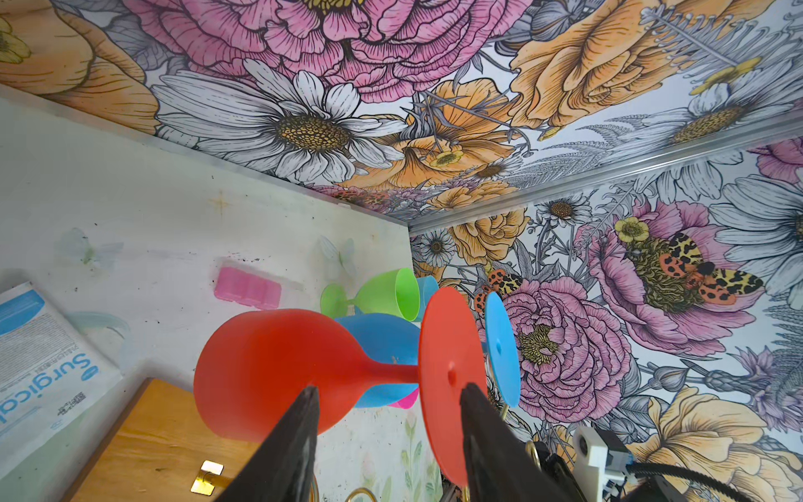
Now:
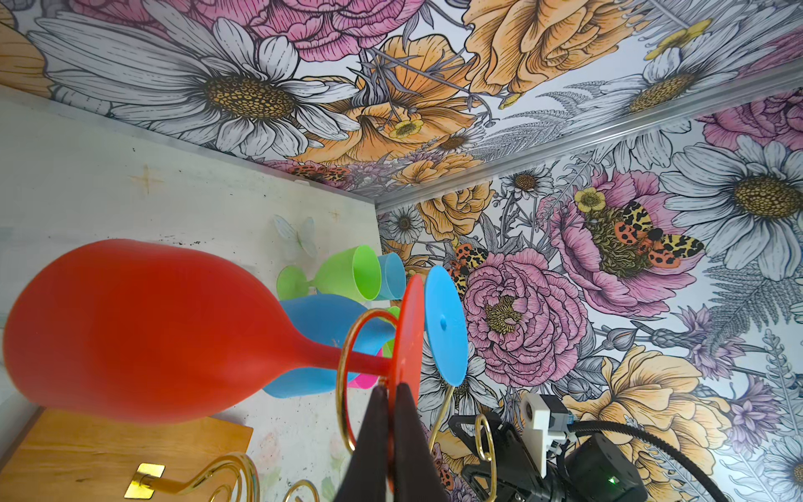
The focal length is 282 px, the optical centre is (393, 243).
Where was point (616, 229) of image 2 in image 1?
[661, 261]
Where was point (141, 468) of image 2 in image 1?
[205, 466]
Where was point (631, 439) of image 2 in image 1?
[689, 490]
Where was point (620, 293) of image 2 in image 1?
[667, 329]
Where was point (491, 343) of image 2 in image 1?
[525, 373]
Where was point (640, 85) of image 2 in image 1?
[685, 118]
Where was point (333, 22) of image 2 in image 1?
[394, 71]
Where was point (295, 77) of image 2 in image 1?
[354, 115]
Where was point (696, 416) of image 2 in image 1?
[762, 472]
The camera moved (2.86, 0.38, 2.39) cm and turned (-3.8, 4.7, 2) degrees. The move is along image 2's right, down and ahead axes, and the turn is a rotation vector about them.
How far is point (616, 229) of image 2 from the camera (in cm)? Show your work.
Match in image 1: (661, 261)
Lens distortion: small
Corrected for the turn = (661, 261) rotated by (3.8, -4.7, -2) degrees = (620, 233)
Parallax in x = 620 - 616 = 4 px, too small to triangulate
Depth by eye ≈ 67.0 cm
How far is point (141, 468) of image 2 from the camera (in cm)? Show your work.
Match in image 1: (205, 466)
Lens distortion: small, but non-square pixels can throw off triangulation
Depth by eye ≈ 28.1 cm
